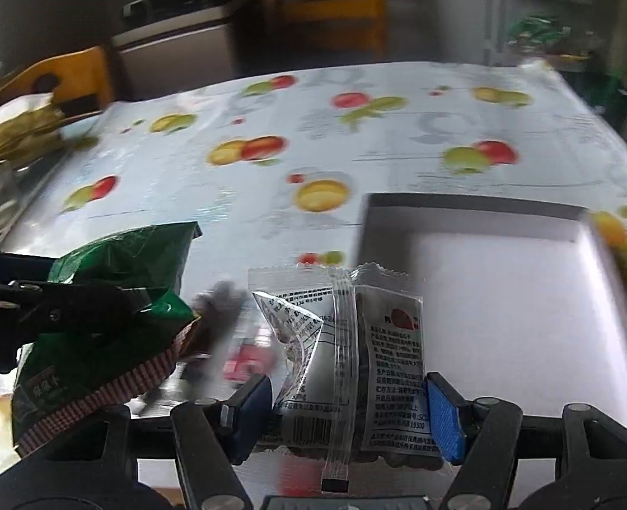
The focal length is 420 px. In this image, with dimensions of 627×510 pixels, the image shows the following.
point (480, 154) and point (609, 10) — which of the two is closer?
point (480, 154)

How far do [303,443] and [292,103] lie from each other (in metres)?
0.561

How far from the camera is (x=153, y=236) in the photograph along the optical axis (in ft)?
0.651

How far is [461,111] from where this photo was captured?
520 millimetres

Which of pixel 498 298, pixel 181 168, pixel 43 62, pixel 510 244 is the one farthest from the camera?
pixel 43 62

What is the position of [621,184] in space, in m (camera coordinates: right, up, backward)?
(0.323, 0.082, -0.350)

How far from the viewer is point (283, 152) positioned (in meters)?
0.500

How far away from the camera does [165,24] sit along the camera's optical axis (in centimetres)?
110.6

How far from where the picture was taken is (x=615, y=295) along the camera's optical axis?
242 mm

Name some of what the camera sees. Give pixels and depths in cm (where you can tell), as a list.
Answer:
- green bag [132,262]: 18.3 cm
- open white box [474,212]: 33.2 cm
- wire rack [495,9]

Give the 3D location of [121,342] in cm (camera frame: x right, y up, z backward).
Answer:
(-8.0, -3.5, -15.7)

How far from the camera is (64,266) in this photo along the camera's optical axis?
17.2cm

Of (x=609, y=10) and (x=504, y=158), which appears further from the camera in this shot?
(x=609, y=10)

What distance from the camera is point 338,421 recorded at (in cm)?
12.0

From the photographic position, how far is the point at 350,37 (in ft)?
4.286

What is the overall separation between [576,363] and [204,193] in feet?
1.340

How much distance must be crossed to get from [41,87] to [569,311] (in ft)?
3.552

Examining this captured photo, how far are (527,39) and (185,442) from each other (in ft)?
5.026
